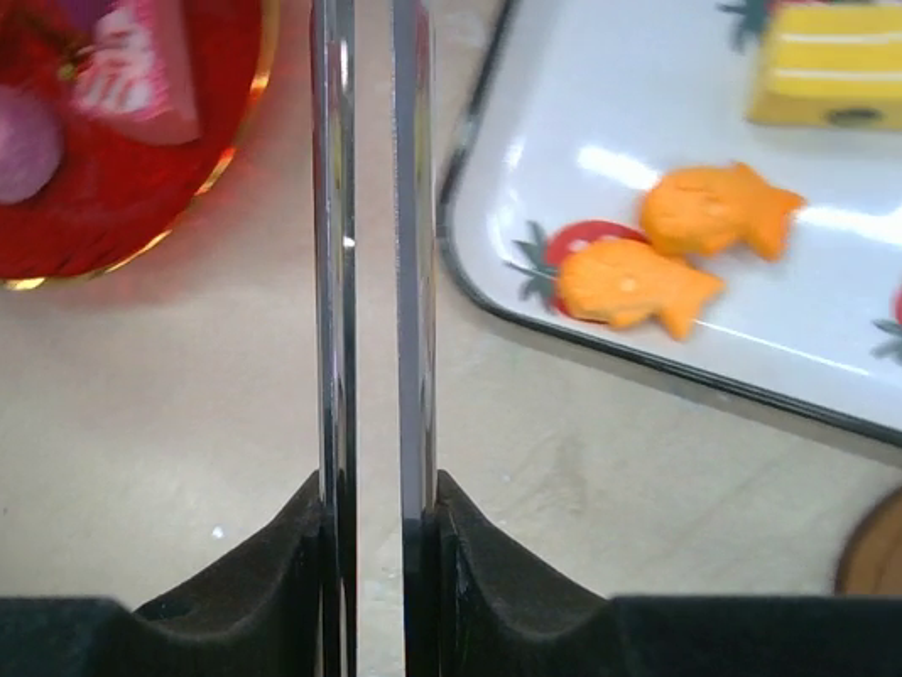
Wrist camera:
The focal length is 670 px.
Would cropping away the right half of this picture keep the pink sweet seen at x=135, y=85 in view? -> Yes
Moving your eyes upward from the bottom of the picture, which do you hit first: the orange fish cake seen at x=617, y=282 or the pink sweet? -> The orange fish cake
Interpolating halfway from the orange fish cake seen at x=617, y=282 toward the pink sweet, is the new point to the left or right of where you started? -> Left
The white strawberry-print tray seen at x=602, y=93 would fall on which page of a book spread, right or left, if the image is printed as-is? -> Right
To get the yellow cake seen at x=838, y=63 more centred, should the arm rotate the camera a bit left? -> No
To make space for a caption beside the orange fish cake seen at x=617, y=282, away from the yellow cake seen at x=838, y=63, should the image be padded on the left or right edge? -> Left
